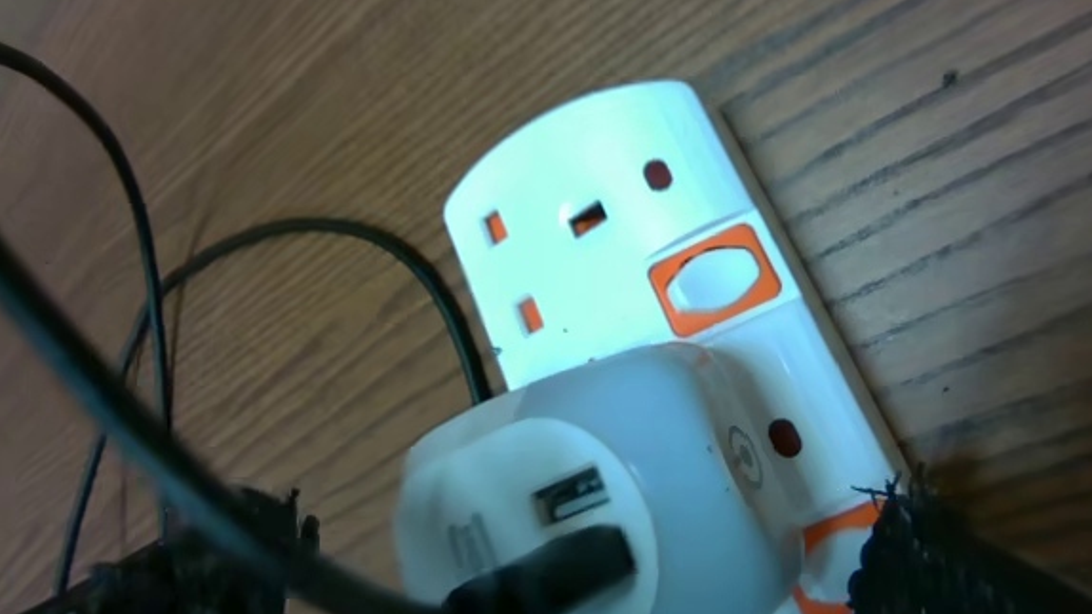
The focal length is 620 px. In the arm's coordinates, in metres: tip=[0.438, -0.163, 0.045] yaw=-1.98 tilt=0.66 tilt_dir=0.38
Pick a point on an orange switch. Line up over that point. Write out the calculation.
Orange switch: at (832, 550)
Where the gripper would land: (586, 525)
Offset right in the image ~ 0.032 m
Offset up in the image ~ -0.007 m
Image right, in the arm's axes = (cos(yaw), sin(yaw)) = (cos(-1.98), sin(-1.98)) = (-0.398, -0.917)
Image up, in the arm's axes = (-sin(yaw), cos(yaw)) = (0.917, -0.398)
Move = offset right * image right + offset up * image up = 0.032 * (-0.398, -0.917) + (-0.007) * (0.917, -0.398) = (-0.019, -0.027) m
Goal = tip + move = (0.438, -0.163) + (-0.019, -0.027) = (0.419, -0.190) m
Length of the move = sqrt((-0.019)**2 + (-0.027)**2) = 0.033 m
Lined up to begin with (within 0.02 m)? 0.033 >= 0.02, so no
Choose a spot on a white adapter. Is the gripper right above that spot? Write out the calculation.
White adapter: at (558, 462)
Where the gripper would land: (586, 525)
Offset right in the image ~ -0.001 m
Offset up in the image ~ 0.010 m
Image right, in the arm's axes = (cos(yaw), sin(yaw)) = (cos(-1.98), sin(-1.98)) = (-0.398, -0.917)
Image up, in the arm's axes = (-sin(yaw), cos(yaw)) = (0.917, -0.398)
Move = offset right * image right + offset up * image up = -0.001 * (-0.398, -0.917) + 0.010 * (0.917, -0.398) = (0.010, -0.003) m
Goal = tip + move = (0.438, -0.163) + (0.010, -0.003) = (0.448, -0.166) m
Length of the move = sqrt(0.010**2 + (-0.003)**2) = 0.010 m
Lined up (within 0.02 m)? 0.010 < 0.02, so yes
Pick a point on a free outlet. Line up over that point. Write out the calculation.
Free outlet: at (558, 246)
Where the gripper would land: (586, 525)
Offset right in the image ~ -0.023 m
Offset up in the image ~ 0.047 m
Image right, in the arm's axes = (cos(yaw), sin(yaw)) = (cos(-1.98), sin(-1.98)) = (-0.398, -0.917)
Image up, in the arm's axes = (-sin(yaw), cos(yaw)) = (0.917, -0.398)
Move = offset right * image right + offset up * image up = -0.023 * (-0.398, -0.917) + 0.047 * (0.917, -0.398) = (0.052, 0.002) m
Goal = tip + move = (0.438, -0.163) + (0.052, 0.002) = (0.490, -0.161) m
Length of the move = sqrt(0.052**2 + 0.002**2) = 0.052 m
Lined up to begin with (within 0.02 m)? 0.052 >= 0.02, so no
